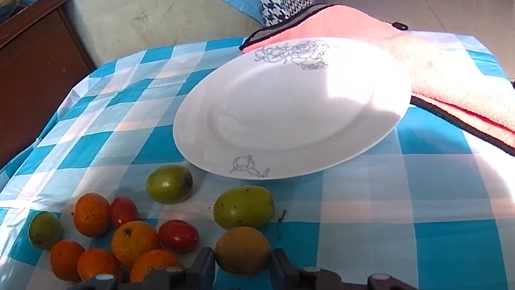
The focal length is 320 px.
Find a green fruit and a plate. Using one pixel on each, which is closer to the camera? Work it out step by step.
Green fruit: at (243, 206), depth: about 17.9 cm
Plate: at (291, 111), depth: about 25.5 cm
Compare the depths: 17.9 < 25.5
Answer: green fruit
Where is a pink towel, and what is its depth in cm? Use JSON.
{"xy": [458, 81], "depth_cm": 19.6}
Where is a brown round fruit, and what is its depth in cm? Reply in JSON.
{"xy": [243, 250], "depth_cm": 16.0}
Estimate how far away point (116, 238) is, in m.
0.185
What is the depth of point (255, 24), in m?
0.429
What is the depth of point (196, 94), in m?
0.305
